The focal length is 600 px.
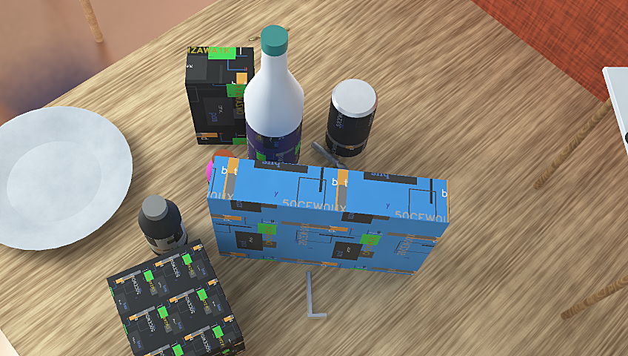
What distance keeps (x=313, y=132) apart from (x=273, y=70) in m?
0.28

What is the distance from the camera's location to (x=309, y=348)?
79.7 cm

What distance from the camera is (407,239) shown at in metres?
0.73

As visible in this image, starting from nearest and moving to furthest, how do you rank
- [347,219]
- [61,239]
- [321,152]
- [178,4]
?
1. [347,219]
2. [61,239]
3. [321,152]
4. [178,4]

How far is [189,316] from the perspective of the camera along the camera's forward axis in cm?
72.0

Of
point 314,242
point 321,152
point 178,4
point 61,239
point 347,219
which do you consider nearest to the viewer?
point 347,219

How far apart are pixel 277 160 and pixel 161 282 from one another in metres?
0.22

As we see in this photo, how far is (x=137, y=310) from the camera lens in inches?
28.31

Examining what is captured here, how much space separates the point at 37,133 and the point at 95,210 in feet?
0.54

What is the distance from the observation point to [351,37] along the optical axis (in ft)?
3.42

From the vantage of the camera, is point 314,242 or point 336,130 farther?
point 336,130

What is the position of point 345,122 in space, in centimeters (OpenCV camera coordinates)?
(4.4, -7.8, 84.4)

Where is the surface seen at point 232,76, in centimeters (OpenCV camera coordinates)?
(-10.9, -13.5, 79.5)

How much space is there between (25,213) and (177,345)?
0.33 meters

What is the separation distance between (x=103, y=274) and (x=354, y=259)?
1.137 ft

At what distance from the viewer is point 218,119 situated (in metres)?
0.87

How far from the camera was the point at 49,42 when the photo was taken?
1.96 meters

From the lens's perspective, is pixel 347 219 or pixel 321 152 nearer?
pixel 347 219

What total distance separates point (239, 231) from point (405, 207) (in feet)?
0.71

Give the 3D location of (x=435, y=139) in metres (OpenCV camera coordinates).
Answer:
(0.195, -0.062, 0.959)

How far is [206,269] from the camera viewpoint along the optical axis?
747 millimetres

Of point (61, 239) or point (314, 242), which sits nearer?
point (314, 242)

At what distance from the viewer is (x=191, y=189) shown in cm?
89.2
